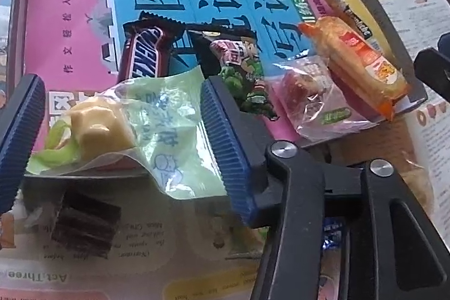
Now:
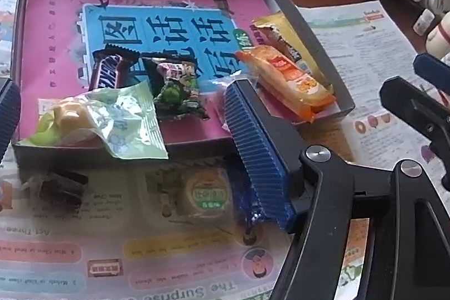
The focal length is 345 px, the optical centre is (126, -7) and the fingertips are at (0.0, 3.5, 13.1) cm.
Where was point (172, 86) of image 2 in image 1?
[232, 74]
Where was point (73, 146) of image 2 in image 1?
[101, 174]
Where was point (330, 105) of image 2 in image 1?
[405, 95]
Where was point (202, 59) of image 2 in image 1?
[260, 32]
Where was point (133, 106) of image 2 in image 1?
[183, 104]
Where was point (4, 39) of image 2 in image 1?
[3, 4]
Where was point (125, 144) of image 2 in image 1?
[177, 168]
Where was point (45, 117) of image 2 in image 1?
[59, 123]
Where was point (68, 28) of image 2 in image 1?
out of view
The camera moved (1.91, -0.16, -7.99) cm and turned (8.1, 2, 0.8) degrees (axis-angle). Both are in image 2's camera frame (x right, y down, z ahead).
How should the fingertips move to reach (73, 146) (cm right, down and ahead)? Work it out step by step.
In image 1: (101, 174)
Lens distortion: large, but it has little effect on this depth
Without the rotation = (101, 174) rotated by (-8.1, -2, -0.8) degrees = (89, 243)
Disparity in y = 243 - 146 = 97 px
Pixels from centre = 243 - (-7) = 250 px
Depth = (focal length * move down - pixels from centre * move ahead) / disparity = (345 * (-0.16) - 250 * (-7.99)) / 97 = (-55.2 - (-1997.5)) / 97 = 1942.3 / 97 = 20.0 cm
Right of the camera ≈ -3.3 cm
Down from the camera ≈ 9.6 cm
Offset = (right, down, depth) - fingertips = (-3.3, 9.6, 20.0) - (0.0, 3.5, 13.1) = (-3.3, 6.1, 6.9) cm
If I closed now, would that point be between the fingertips? no
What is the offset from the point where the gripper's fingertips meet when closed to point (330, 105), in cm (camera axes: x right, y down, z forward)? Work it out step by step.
In image 1: (405, 95)
Lens distortion: too large to triangulate
Estimated depth ≈ 26.4 cm
Right of the camera ≈ 18.7 cm
Down from the camera ≈ 10.2 cm
Offset = (right, down, depth) - fingertips = (18.7, 10.2, 26.4) - (0.0, 3.5, 13.1) = (18.7, 6.7, 13.3) cm
If I closed now, would that point be between the fingertips? no
